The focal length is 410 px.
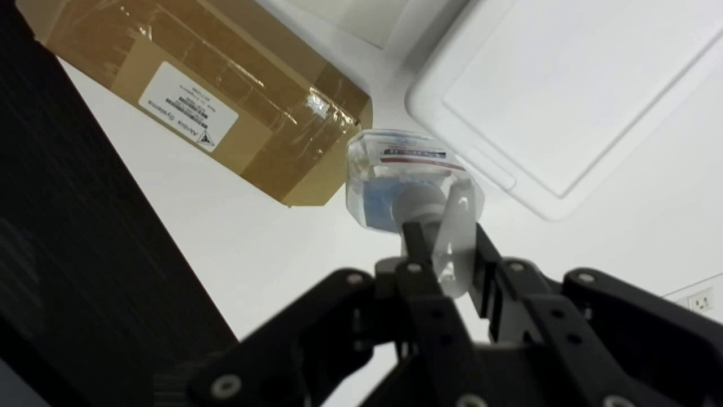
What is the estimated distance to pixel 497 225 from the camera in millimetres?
534

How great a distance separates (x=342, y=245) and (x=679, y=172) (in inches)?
17.54

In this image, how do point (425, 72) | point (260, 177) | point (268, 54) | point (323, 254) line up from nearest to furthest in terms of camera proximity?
point (425, 72) < point (268, 54) < point (260, 177) < point (323, 254)

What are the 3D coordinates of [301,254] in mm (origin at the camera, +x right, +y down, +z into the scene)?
(-79, 63, 518)

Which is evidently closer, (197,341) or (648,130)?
(648,130)

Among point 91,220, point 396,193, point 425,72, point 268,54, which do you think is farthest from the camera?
point 91,220

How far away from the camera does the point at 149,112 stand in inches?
14.98

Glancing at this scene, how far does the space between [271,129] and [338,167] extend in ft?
0.25

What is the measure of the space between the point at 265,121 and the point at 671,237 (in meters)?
0.57

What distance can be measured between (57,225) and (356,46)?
1293 mm

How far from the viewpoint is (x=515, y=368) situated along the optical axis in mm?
89

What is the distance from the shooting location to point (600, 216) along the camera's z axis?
54.9cm

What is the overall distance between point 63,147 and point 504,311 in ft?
4.61

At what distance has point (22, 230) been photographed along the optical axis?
1277mm

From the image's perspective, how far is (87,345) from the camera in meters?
1.48

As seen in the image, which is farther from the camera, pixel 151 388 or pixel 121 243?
pixel 151 388

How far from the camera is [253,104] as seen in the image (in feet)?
1.25

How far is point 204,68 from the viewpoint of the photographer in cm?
36.2

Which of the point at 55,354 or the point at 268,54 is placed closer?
the point at 268,54

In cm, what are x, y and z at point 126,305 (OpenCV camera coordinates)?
(-81.9, 34.9, 142.9)

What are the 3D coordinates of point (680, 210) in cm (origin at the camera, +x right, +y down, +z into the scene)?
(42.8, 0.8, 56.3)

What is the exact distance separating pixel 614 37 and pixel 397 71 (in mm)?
198

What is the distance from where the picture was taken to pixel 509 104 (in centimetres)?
33.7
